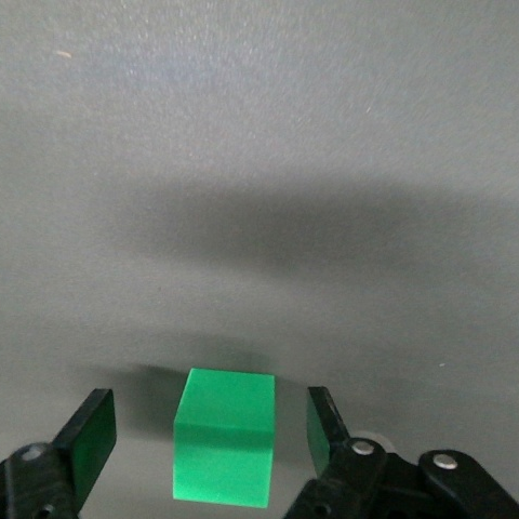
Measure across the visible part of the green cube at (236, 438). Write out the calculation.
Actual span ~ 3.4 cm
Endpoints: (174, 433), (272, 441)
Apparent span = sqrt((272 - 174)**2 + (441 - 433)**2) = 98 px
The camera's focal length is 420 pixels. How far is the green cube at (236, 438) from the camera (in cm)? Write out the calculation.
Depth = focal length * actual span / apparent span = 420 * 3.4 / 98 = 14.6 cm
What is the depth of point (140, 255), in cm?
16.0
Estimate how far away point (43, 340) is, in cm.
17.4
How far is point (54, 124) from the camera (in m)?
0.15
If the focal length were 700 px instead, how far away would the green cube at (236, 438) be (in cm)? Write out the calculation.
Depth = focal length * actual span / apparent span = 700 * 3.4 / 98 = 24.3 cm
